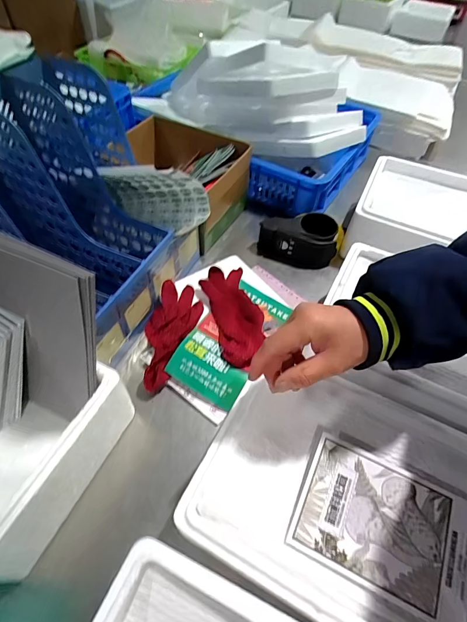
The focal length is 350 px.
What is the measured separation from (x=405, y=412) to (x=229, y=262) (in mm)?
386

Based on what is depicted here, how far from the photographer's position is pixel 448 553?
1.096ft

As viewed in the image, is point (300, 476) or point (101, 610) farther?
point (300, 476)

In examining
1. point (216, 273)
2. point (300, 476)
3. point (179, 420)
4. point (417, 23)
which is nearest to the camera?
point (300, 476)

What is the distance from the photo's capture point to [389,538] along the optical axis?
0.339 m

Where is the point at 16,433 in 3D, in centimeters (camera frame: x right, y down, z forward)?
(-29.9, 16.9, 48.5)

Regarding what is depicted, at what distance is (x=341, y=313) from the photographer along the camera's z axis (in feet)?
1.065

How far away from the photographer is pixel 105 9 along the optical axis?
1.611 m

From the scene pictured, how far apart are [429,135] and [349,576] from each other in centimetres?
99.6

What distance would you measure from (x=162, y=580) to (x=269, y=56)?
2.709 ft

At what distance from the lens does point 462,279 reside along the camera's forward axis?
1.008 feet

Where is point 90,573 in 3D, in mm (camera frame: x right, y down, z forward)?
(-172, 318, 424)

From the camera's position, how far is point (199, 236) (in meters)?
0.659

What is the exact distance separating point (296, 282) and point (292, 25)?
3.072 feet

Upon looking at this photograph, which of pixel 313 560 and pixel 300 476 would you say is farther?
pixel 300 476

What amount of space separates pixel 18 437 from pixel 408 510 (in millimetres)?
489

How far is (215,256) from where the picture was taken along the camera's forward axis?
2.335 feet

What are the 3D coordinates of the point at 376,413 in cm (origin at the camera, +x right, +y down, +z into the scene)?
(17.0, 12.2, 41.8)

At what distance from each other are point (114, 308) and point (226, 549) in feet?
1.067

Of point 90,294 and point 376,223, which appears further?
point 376,223

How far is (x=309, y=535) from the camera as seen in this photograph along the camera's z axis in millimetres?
339

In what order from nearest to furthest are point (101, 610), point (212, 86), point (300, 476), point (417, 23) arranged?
point (101, 610) → point (300, 476) → point (212, 86) → point (417, 23)

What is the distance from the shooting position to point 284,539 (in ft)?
1.120
